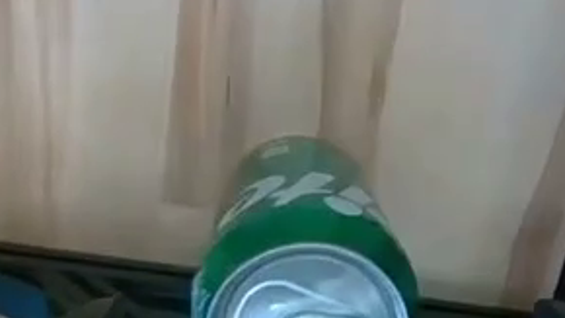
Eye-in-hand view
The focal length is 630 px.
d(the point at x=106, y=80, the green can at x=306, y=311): 15.5 centimeters
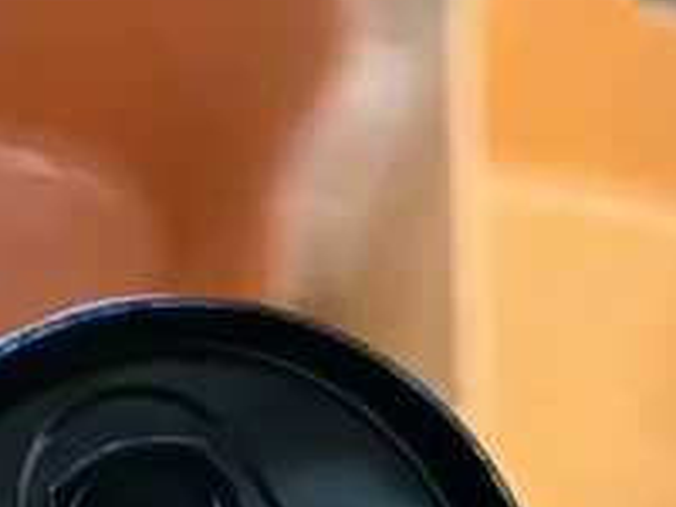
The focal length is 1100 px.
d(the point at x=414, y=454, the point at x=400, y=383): 0.6 centimeters
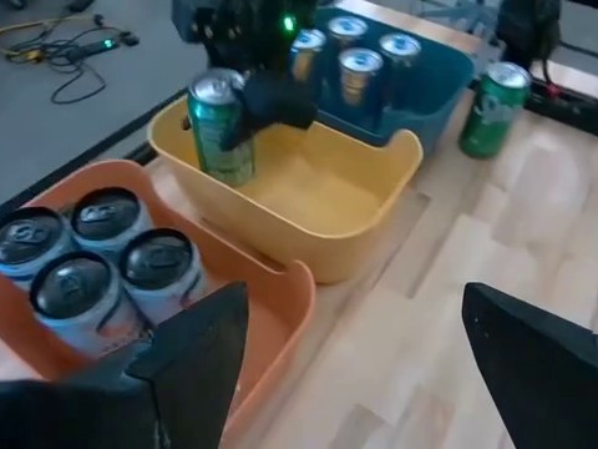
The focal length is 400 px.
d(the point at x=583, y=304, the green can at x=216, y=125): 45.1 centimeters
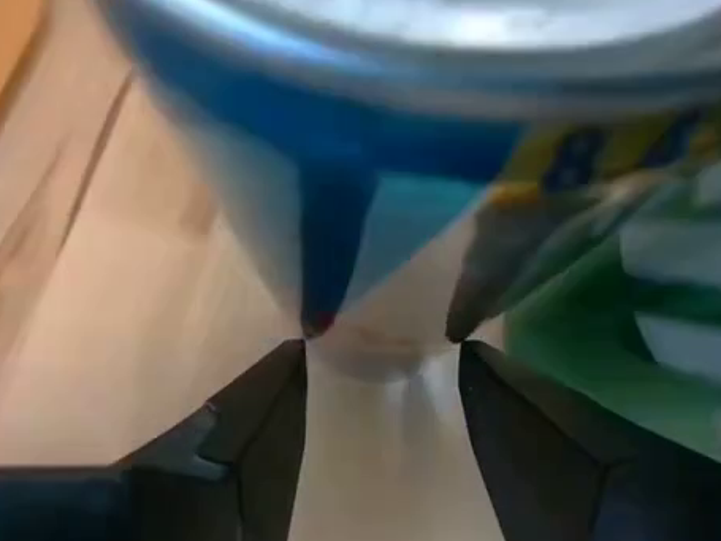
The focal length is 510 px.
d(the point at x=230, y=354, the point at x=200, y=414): 8.0 centimeters
